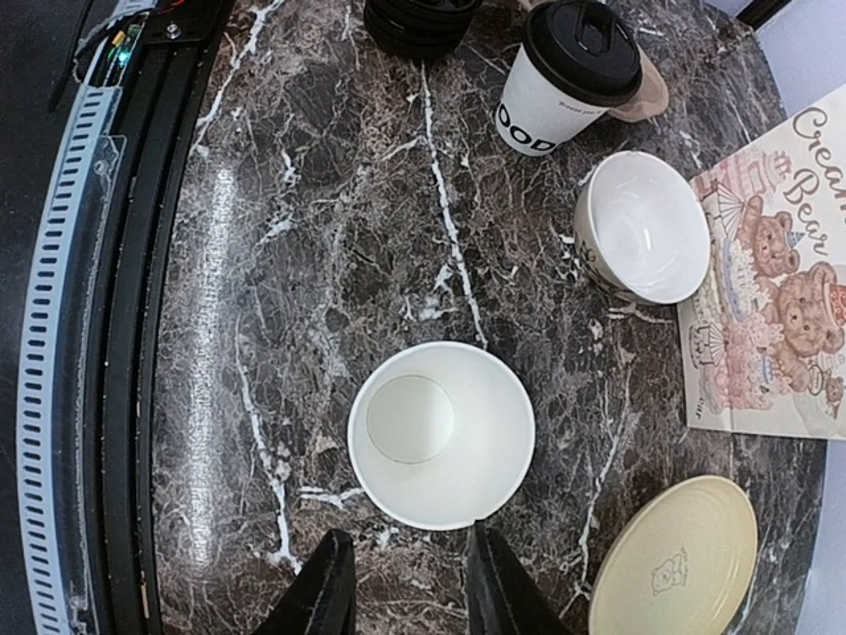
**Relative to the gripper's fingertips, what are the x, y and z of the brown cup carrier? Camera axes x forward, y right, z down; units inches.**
(9.8, 8.7, -9.9)

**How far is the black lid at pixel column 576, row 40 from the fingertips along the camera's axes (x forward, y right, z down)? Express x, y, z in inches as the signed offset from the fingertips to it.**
(5.5, 4.1, -8.9)

